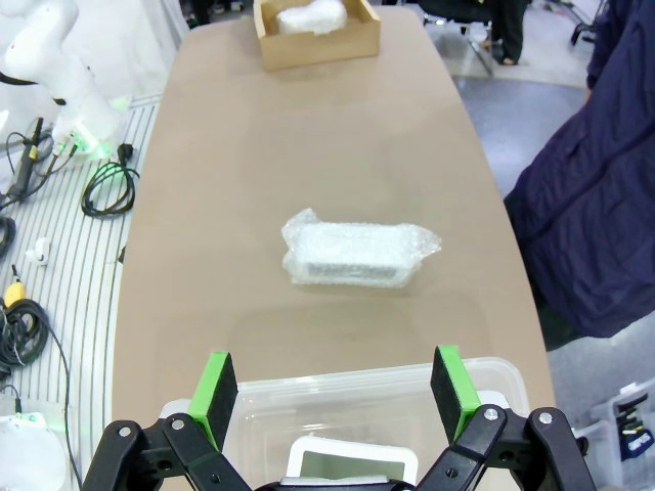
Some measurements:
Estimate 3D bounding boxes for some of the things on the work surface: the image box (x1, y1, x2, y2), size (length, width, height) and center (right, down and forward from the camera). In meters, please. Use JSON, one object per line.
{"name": "bubble wrapped package", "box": [281, 209, 441, 287], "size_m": [0.187, 0.065, 0.081], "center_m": [0.036, 0.015, 0.463]}

